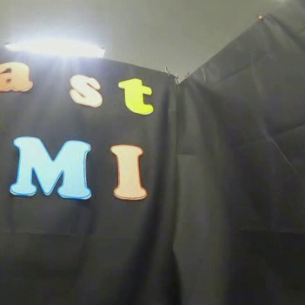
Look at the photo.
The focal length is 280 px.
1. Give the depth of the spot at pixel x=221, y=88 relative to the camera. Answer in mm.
I'd estimate 1380 millimeters.
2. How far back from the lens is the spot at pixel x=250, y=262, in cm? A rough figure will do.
It's about 93 centimeters away.
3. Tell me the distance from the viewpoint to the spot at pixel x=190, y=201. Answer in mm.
Depth: 1225 millimeters.
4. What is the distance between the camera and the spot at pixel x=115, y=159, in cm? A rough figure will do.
The depth is 132 centimeters.
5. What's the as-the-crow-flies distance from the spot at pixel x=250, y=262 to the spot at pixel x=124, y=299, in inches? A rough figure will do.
About 23 inches.
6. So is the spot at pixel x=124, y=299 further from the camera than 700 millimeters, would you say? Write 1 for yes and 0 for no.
1
